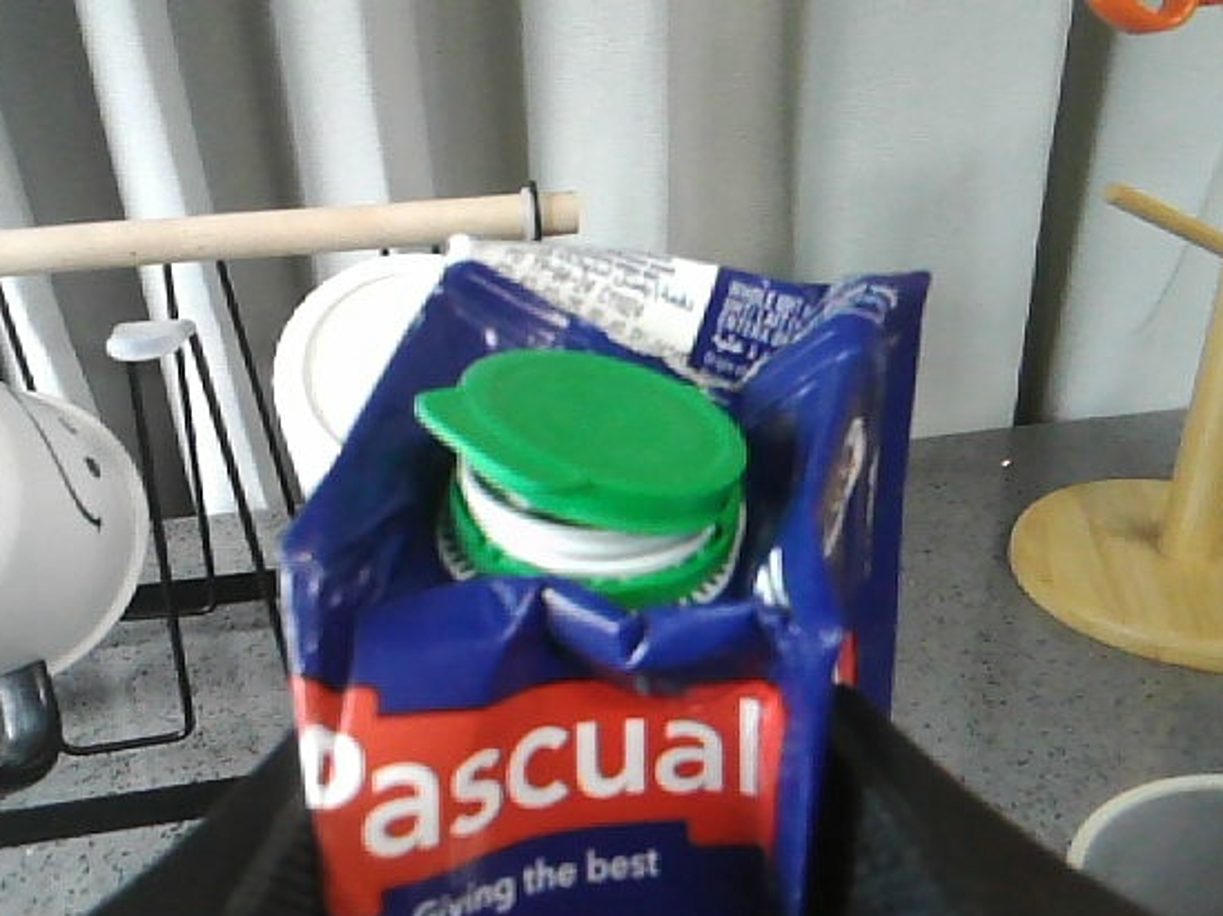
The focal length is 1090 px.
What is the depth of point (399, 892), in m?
0.088
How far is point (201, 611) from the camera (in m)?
0.442
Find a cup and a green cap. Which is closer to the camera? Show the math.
Cup: pixel (21, 533), depth ≈ 27.3 cm
Green cap: pixel (600, 440), depth ≈ 9.5 cm
Compare the depths: 9.5 < 27.3
Answer: green cap
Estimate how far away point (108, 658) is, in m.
0.434
